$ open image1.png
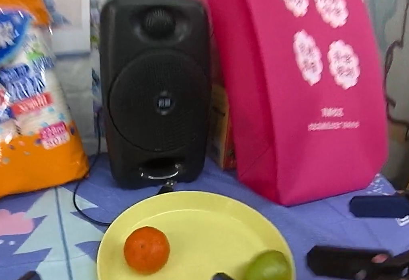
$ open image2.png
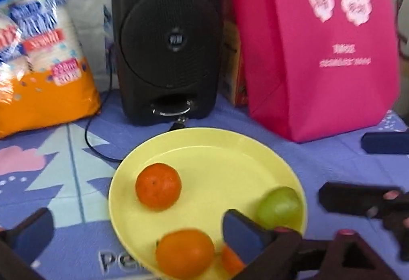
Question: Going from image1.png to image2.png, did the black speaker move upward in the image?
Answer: yes

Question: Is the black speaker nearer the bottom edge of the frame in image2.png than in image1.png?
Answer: no

